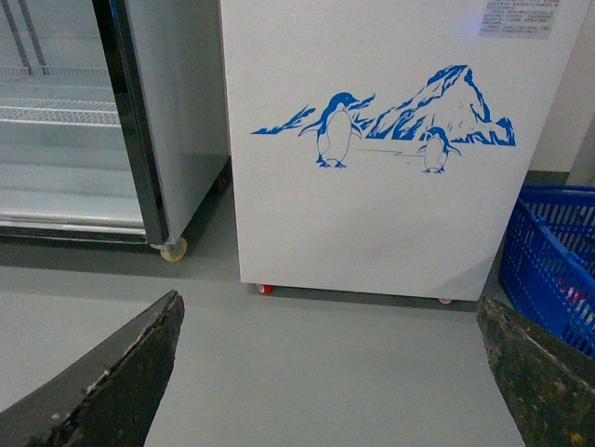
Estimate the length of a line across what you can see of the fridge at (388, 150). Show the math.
Physical size ≈ 49.5 cm
Edges: (231, 150), (534, 150)
Size in the image = 534 - 231 = 303 px
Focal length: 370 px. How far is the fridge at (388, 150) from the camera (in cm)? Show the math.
Depth = focal length * physical size / size in the image = 370 * 49.5 / 303 = 60.4 cm
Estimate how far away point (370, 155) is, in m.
0.620
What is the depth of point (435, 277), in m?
0.737
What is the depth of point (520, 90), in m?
0.543
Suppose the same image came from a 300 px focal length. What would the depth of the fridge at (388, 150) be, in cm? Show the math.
Depth = focal length * physical size / size in the image = 300 * 49.5 / 303 = 49.0 cm
